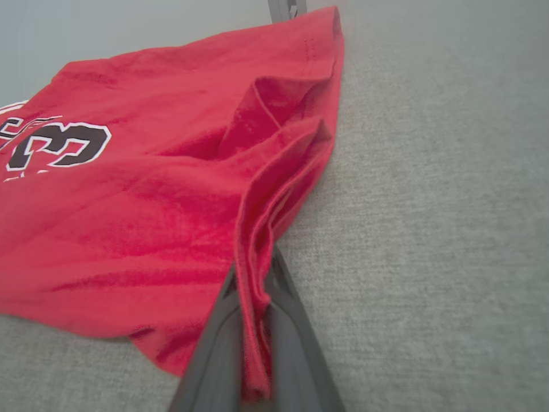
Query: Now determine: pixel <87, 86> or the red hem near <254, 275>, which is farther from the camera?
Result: Pixel <87, 86>.
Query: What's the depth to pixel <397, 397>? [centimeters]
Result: Roughly 6.7 cm.
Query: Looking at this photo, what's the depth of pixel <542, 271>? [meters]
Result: Roughly 0.078 m.
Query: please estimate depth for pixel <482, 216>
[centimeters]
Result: Roughly 9.3 cm.
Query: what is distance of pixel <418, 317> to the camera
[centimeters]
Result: Roughly 7.7 cm.
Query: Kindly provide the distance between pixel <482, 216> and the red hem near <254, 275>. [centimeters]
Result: Roughly 7.5 cm.
